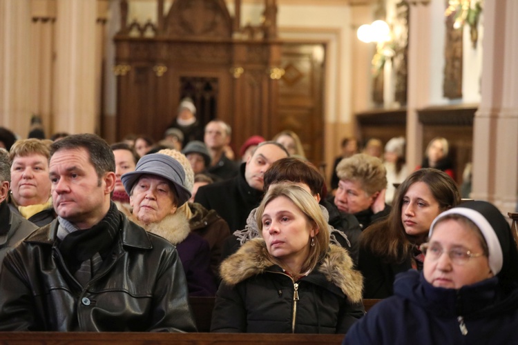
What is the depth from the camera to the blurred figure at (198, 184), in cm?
757.8
